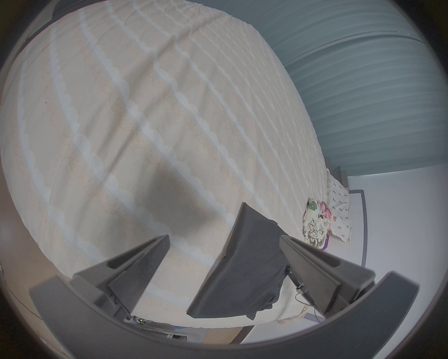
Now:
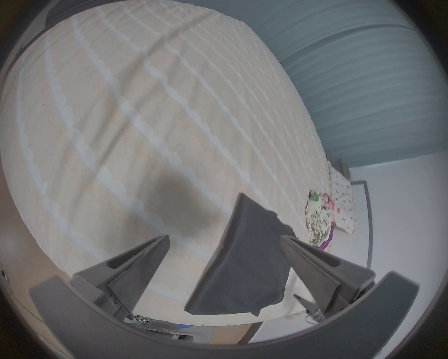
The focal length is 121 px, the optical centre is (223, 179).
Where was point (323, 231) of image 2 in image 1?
[319, 239]
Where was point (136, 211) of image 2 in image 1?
[144, 221]
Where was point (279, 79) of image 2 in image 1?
[284, 86]
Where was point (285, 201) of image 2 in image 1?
[285, 210]
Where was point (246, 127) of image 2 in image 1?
[252, 136]
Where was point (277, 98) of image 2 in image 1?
[282, 105]
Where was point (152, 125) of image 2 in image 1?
[162, 133]
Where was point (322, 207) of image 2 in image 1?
[319, 216]
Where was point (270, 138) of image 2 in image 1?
[273, 147]
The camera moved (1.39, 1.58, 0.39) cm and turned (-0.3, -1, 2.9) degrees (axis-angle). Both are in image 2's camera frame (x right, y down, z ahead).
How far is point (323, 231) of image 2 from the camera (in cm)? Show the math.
In image 1: (319, 239)
Lens distortion: too large to triangulate
Depth ≈ 42.1 cm
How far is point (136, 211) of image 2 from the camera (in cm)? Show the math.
In image 1: (144, 221)
Lens distortion: too large to triangulate
Depth ≈ 11.9 cm
